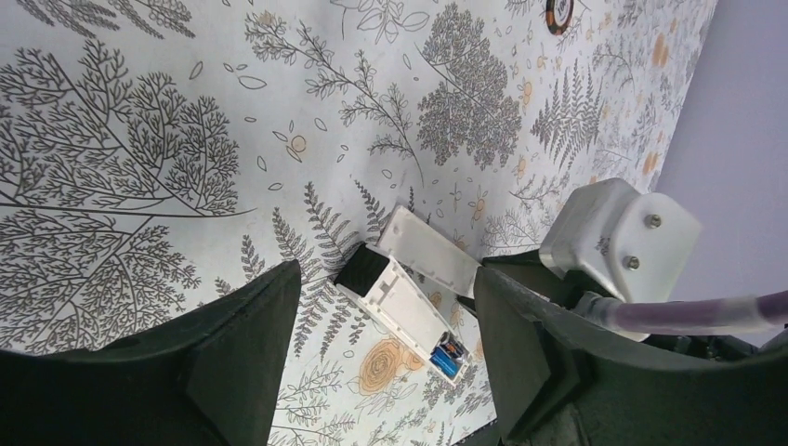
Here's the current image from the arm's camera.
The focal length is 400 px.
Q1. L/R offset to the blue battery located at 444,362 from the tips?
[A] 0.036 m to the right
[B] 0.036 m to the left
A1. [A] 0.036 m to the right

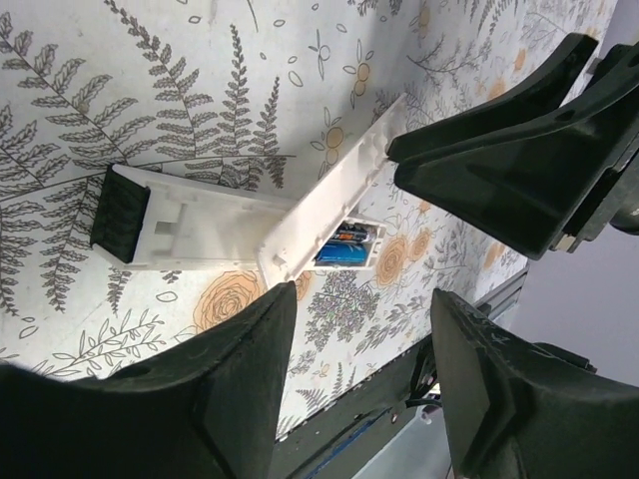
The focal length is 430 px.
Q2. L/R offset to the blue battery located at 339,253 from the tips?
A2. 0.015 m to the left

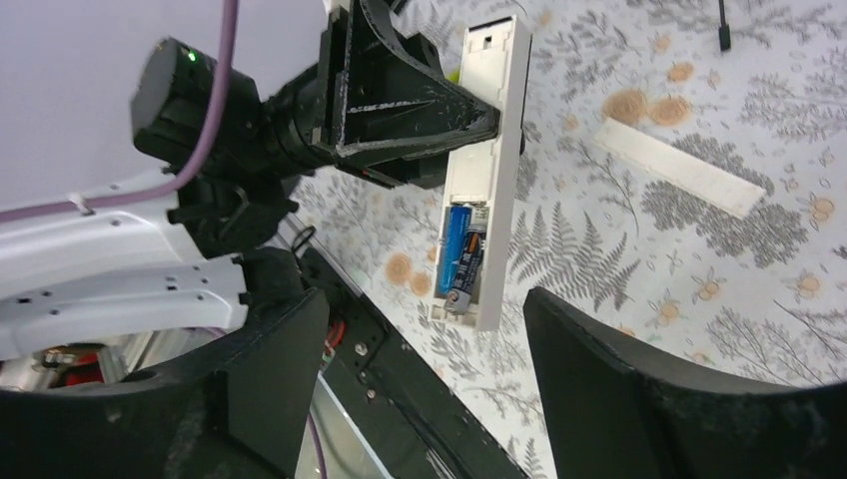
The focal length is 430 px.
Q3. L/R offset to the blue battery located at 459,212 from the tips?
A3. 0.016 m to the right

